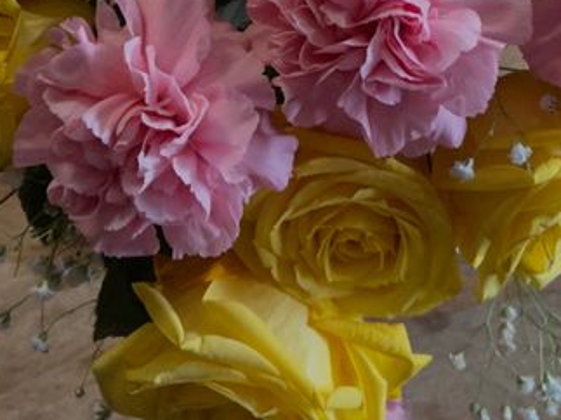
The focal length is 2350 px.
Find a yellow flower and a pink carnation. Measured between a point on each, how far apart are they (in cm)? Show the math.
Yellow flower: at (256, 374), depth ≈ 54.2 cm
Pink carnation: at (382, 16), depth ≈ 50.7 cm
Gap in the image plane ≈ 8.9 cm
Depth gap = 54.2 - 50.7 = 3.5 cm
Distance = √(gap in the image plane² + depth gap²) = √(8.9² + 3.5²) = 9.6 cm
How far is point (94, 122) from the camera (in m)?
0.518
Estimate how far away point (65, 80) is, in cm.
52.7
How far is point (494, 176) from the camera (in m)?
0.549
